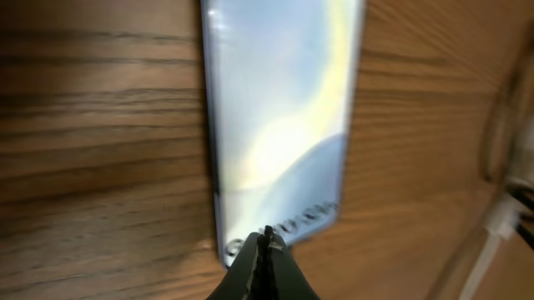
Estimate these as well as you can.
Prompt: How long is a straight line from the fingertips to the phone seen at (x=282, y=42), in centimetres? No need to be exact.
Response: About 8 cm straight-line.

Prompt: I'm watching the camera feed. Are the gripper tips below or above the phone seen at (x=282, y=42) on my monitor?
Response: In the image, the gripper tips are below the phone seen at (x=282, y=42).

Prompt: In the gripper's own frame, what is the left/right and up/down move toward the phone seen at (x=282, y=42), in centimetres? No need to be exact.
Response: Move the gripper 1 cm to the right and 6 cm up.

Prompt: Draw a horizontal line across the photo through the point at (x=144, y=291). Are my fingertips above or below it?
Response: In the photo, the fingertips are above the point at (x=144, y=291).

